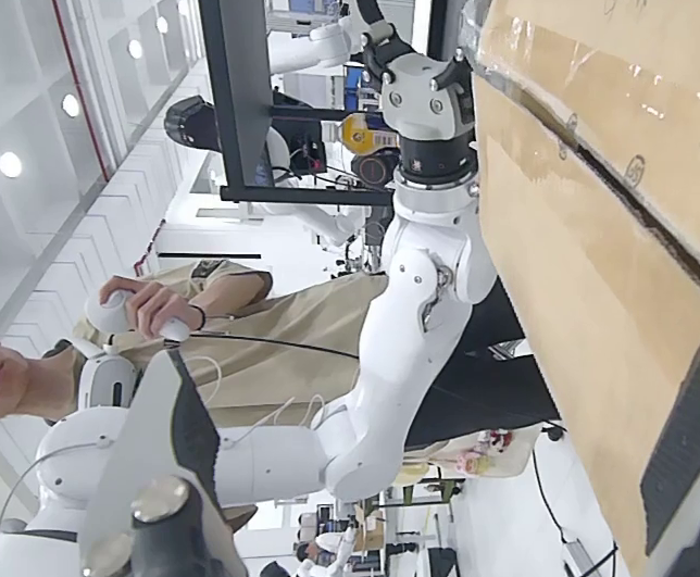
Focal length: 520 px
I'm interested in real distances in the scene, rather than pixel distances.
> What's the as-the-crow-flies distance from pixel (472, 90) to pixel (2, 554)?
50.4 cm.
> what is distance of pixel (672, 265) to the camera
12.3 cm.
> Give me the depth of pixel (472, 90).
39.6 cm.
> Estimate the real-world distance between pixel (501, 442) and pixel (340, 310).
80.9 cm.
